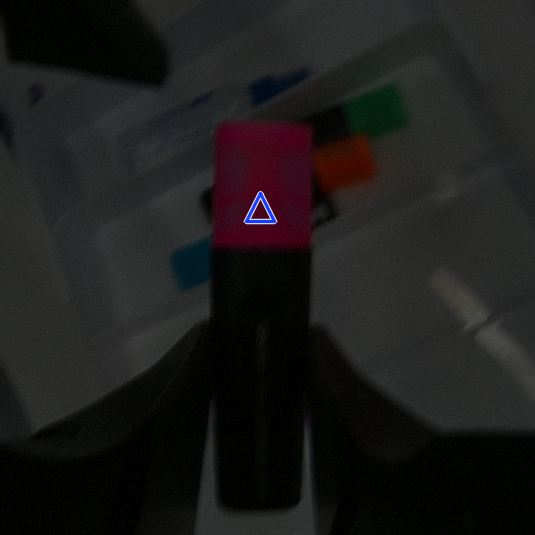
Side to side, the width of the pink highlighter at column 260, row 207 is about 25 millimeters.
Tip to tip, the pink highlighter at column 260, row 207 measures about 101 millimeters.
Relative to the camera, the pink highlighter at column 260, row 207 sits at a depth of 131 millimeters.
